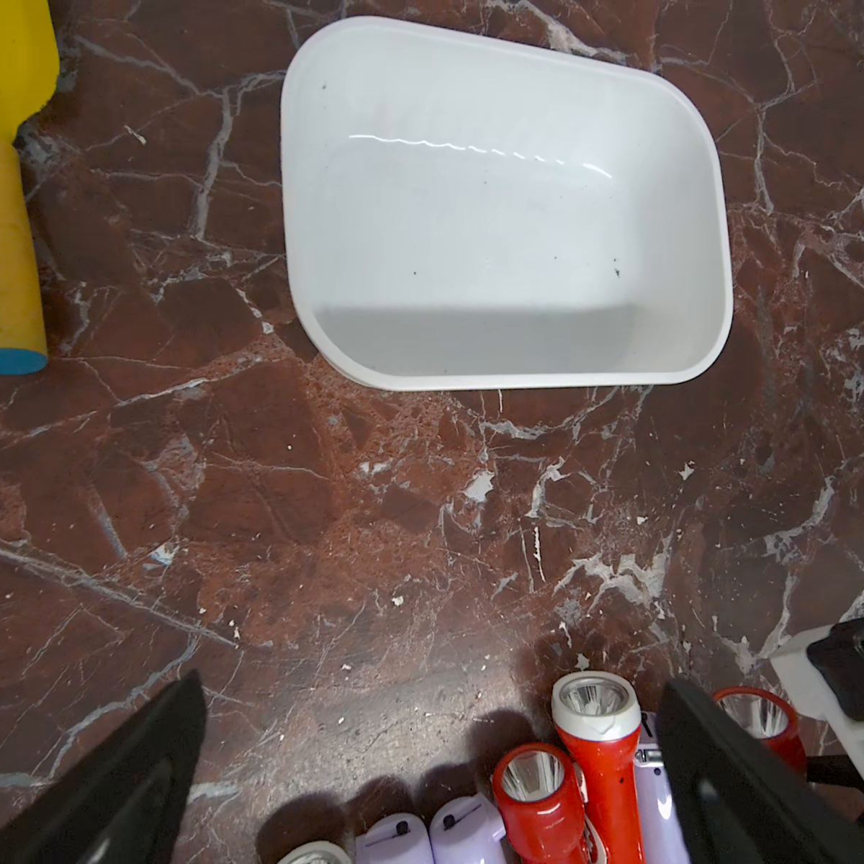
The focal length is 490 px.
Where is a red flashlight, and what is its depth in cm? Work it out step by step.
Position in the image: (540, 802)
Opposite edges: (503, 819), (580, 797)
Span in the image = sqrt((580 - 503)^2 + (819 - 797)^2) = 80 px
Real span ≈ 4.2 cm
Distance from the camera = focal length * real span / span in the image = 490 * 4.2 / 80 = 25.7 cm
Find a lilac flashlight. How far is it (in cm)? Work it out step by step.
Position in the image: (467, 826)
Opposite edges: (430, 828), (505, 828)
Span in the image = 505 - 430 = 75 px
Real span ≈ 3.9 cm
Distance from the camera = focal length * real span / span in the image = 490 * 3.9 / 75 = 25.5 cm
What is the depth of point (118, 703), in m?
0.232
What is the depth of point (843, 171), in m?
0.413
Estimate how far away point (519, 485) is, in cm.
30.2
